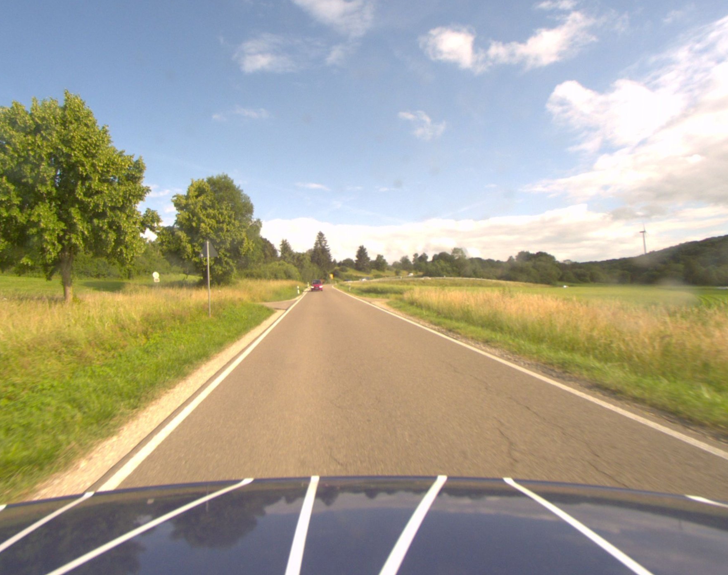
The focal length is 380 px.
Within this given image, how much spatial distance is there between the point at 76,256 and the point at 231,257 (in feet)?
58.2

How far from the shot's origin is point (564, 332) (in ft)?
33.5

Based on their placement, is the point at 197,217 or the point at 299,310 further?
the point at 197,217

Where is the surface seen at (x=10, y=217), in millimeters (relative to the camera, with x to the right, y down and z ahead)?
(-14375, -2843, 13476)

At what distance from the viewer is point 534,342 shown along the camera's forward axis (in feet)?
33.5

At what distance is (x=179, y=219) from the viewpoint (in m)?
34.5

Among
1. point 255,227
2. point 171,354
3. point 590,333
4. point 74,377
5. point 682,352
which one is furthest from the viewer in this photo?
point 255,227

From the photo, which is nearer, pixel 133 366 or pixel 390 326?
pixel 133 366

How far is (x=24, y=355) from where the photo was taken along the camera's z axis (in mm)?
5854

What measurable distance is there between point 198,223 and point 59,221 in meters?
19.8

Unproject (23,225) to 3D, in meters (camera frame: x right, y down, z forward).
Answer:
(-14.77, -2.68, 14.44)

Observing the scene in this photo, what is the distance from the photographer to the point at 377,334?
37.6 feet

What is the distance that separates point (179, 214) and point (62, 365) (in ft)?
105

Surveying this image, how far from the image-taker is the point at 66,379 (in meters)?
5.99

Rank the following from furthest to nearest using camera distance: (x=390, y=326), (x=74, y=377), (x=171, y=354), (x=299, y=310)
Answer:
(x=299, y=310) > (x=390, y=326) > (x=171, y=354) > (x=74, y=377)

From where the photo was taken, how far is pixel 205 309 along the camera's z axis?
14.1 metres

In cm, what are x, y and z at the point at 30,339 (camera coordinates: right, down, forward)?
(-657, 102, 656)

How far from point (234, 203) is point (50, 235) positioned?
2656 cm

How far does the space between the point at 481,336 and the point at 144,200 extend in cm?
1497

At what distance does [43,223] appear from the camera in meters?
13.5

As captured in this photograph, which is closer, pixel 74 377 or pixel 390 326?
pixel 74 377

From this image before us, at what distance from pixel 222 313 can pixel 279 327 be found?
12.1ft

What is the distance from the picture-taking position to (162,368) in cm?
663
